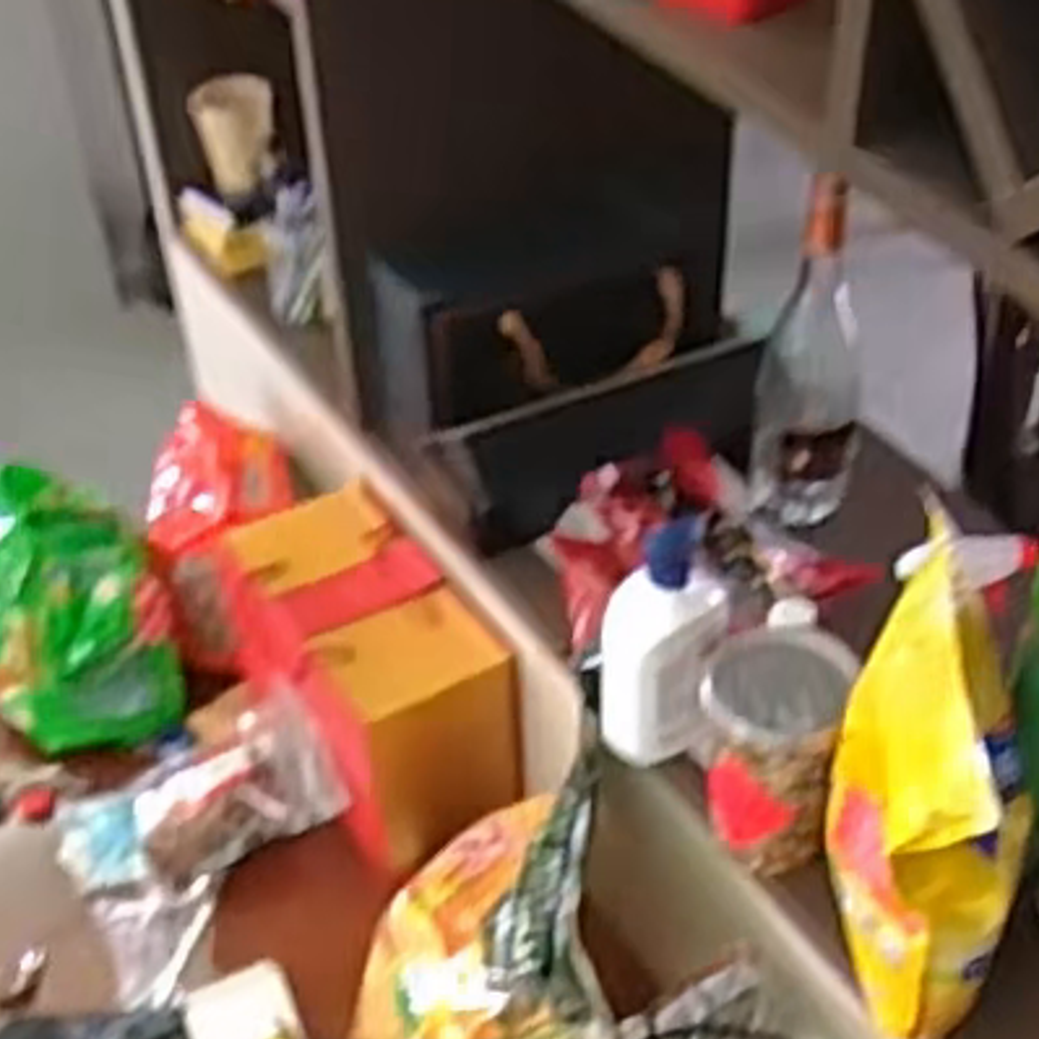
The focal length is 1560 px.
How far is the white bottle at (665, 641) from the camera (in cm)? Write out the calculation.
Opposite edges: (701, 517), (622, 760)
Real size ≈ 17.3 cm
Size in the image = √((701 - 622)² + (760 - 517)²) = 256 px
Depth = focal length × real size / size in the image = 1560 × 17.3 / 256 = 105.4 cm
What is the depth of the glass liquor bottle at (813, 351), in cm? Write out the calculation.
Opposite edges: (829, 172), (796, 530)
Real size ≈ 28.2 cm
Size in the image = √((829 - 796)² + (530 - 172)²) = 360 px
Depth = focal length × real size / size in the image = 1560 × 28.2 / 360 = 122.2 cm
